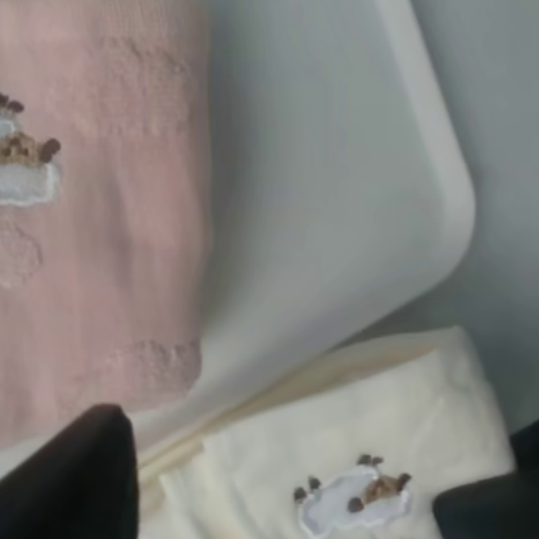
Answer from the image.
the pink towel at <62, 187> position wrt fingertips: left by 8.2 cm, up by 0.3 cm, forward by 10.2 cm
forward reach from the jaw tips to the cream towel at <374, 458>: 14.4 cm
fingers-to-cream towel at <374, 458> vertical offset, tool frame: down by 11.9 cm
